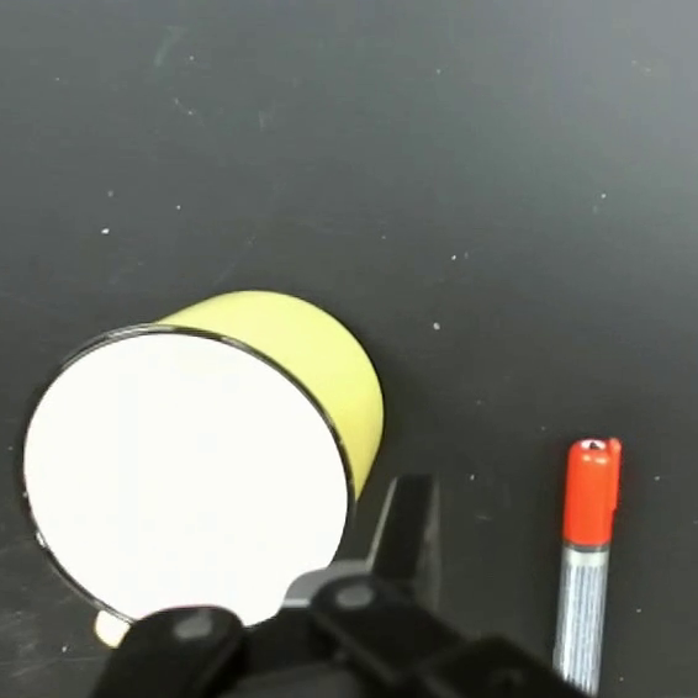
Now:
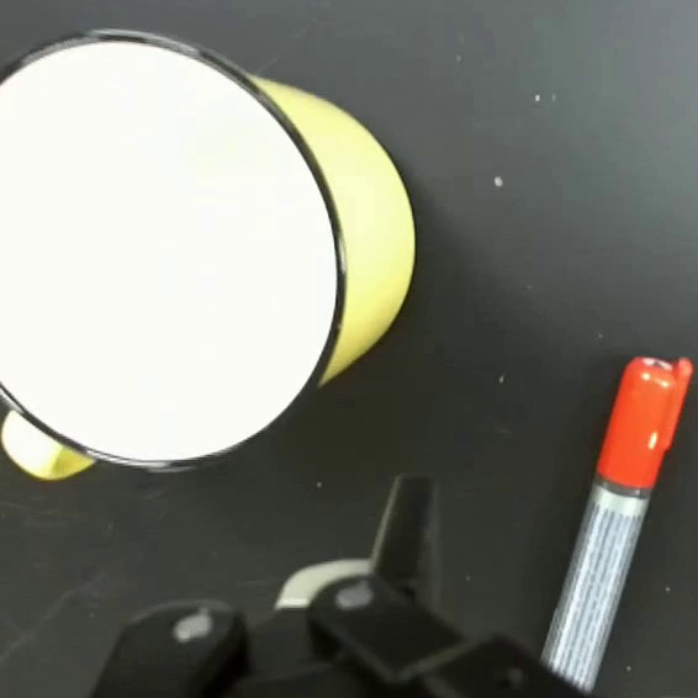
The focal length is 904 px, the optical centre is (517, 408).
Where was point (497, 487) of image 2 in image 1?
[486, 562]
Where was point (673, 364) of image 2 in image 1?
[606, 442]
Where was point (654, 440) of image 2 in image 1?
[603, 504]
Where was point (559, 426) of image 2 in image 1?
[525, 504]
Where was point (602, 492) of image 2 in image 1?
[571, 553]
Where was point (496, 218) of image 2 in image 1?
[441, 355]
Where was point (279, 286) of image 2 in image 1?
[298, 483]
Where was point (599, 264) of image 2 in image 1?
[531, 374]
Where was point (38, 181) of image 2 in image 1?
[96, 442]
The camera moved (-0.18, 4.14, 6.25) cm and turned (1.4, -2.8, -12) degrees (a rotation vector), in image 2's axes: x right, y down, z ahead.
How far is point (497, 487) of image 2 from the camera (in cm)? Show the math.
Same point in image 1: (486, 562)
Lens distortion: small
Without the rotation = (486, 562) rotated by (-1.4, 2.8, 12) degrees = (496, 579)
Shift in y = 579 − 487 = 92 px
Pixels from centre = 579 − 408 = 171 px
Depth = (focal length × move down − pixels from centre × move ahead) ÷ shift = (904 × 4.14 − 171 × 6.25) ÷ 92 = (3742.56 − 1068.75) ÷ 92 = 2673.81 ÷ 92 = 29.1 cm
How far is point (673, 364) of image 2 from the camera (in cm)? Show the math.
Same point in image 1: (606, 442)
Lens distortion: small
Without the rotation = (606, 442) rotated by (-1.4, 2.8, 12) degrees = (639, 487)
Shift in y = 487 − 364 = 123 px
Pixels from centre = 487 − 408 = 79 px
Depth = (focal length × move down − pixels from centre × move ahead) ÷ shift = (904 × 4.14 − 79 × 6.25) ÷ 123 = (3742.56 − 493.75) ÷ 123 = 3248.81 ÷ 123 = 26.4 cm
